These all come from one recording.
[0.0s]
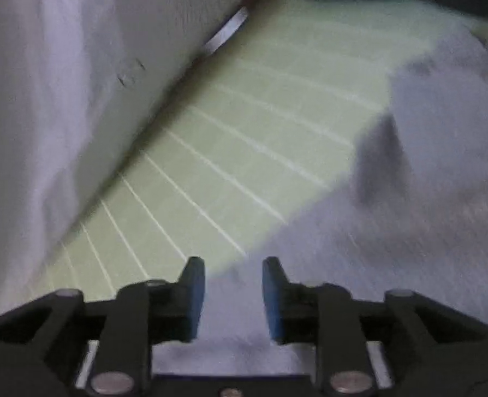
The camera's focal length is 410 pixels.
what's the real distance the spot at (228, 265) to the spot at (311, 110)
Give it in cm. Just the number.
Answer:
14.8
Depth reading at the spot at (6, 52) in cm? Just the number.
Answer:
34.9
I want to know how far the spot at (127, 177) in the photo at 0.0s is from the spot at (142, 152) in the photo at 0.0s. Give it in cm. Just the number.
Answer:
3.5
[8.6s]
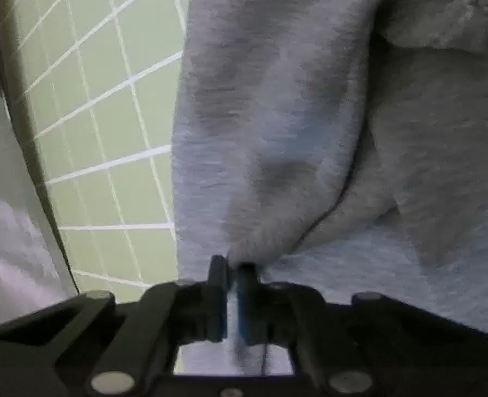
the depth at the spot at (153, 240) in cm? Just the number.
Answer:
22.0
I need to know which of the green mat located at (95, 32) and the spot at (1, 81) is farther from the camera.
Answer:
spot at (1, 81)
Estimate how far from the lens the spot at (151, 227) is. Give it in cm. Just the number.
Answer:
21.8
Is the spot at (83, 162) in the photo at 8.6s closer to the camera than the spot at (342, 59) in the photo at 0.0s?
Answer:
Yes.
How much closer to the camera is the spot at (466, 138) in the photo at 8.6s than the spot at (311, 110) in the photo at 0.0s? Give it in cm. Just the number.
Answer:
24.7
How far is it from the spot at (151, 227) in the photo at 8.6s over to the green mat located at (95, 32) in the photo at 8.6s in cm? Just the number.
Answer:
11.2
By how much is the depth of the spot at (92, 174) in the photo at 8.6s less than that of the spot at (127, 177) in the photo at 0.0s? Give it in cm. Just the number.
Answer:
21.3
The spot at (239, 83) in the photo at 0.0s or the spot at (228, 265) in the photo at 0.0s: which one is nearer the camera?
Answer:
spot at (228, 265) in the photo at 0.0s
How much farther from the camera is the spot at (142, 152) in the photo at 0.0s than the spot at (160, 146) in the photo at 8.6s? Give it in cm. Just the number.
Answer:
27.2
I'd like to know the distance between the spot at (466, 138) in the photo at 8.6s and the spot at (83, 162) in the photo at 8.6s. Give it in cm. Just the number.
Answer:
22.2
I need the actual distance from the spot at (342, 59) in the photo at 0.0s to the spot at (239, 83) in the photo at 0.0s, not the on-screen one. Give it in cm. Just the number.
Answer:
12.1
